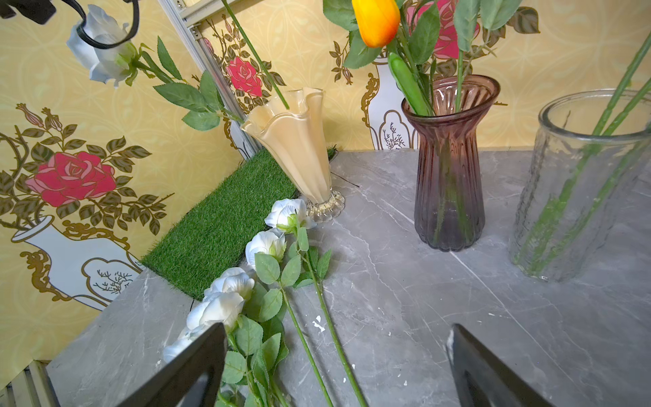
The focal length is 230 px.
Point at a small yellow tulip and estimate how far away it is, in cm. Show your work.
Position in the image: (374, 19)
Endpoints: (357, 23), (399, 23)
Size in pixels = 399 - 357 = 42 px
Actual size: about 3.4 cm
Depth = focal length * actual size / size in pixels = 230 * 3.4 / 42 = 18.6 cm
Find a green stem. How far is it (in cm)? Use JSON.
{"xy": [285, 298], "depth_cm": 36.9}
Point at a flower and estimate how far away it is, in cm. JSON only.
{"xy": [75, 177], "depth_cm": 49.6}
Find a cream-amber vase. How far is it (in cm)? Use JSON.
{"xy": [288, 132], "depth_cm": 34.5}
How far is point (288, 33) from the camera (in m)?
0.555
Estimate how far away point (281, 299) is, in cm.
37.2
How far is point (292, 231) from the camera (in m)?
0.471
